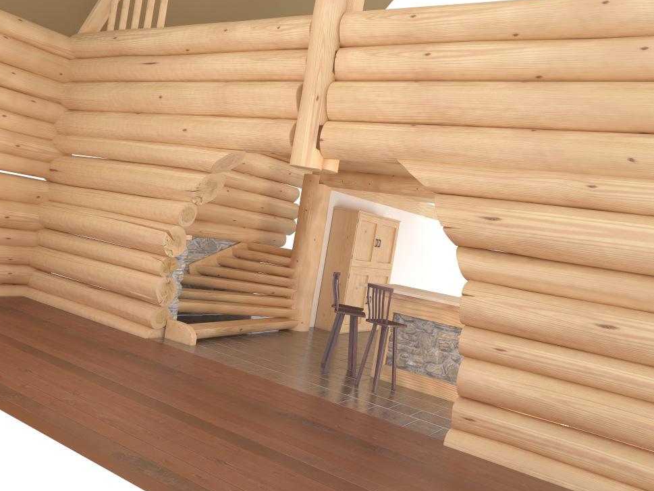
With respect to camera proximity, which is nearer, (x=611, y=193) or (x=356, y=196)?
(x=611, y=193)

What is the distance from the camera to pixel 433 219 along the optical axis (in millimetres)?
15968

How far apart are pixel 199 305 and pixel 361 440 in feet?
14.6

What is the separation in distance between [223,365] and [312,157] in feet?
9.33

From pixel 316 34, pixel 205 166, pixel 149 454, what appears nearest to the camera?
pixel 149 454

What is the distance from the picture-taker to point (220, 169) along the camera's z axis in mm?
8136

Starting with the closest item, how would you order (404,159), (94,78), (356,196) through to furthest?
(404,159) < (94,78) < (356,196)

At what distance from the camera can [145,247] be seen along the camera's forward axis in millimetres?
8566

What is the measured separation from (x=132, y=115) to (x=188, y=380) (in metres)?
4.41

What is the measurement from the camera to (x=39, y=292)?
32.5 feet

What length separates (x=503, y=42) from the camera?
239 inches

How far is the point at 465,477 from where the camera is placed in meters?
5.10

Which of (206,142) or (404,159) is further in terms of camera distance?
(206,142)

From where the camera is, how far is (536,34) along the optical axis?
19.4 ft

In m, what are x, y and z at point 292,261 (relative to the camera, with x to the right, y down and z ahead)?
(-0.64, 0.29, 11.17)

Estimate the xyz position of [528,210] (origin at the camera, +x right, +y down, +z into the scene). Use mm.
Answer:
(1908, -333, 5687)

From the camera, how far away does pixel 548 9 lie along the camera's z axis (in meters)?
5.75

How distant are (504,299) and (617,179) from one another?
4.81ft

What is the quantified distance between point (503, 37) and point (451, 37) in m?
0.56

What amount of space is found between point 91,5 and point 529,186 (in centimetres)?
782

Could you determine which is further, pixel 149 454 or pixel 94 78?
pixel 94 78

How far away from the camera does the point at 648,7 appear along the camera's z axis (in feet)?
17.4

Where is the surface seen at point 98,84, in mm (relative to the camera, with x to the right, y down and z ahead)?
(-3623, -2551, 9485)
